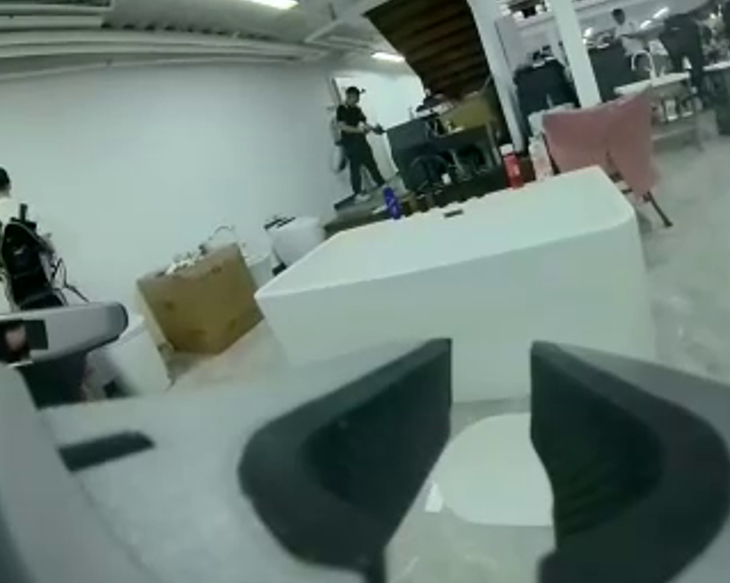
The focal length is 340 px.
Seen from the camera, the mat near (502, 474) lies at a depth of 0.96 meters.
As far as I can tell, the spot at pixel (394, 138) is 3.72 meters from the camera.
Of the two, the spot at pixel (477, 104) and the spot at pixel (483, 398), the farther is the spot at pixel (477, 104).
The spot at pixel (275, 296) sits 1.43 meters from the camera.
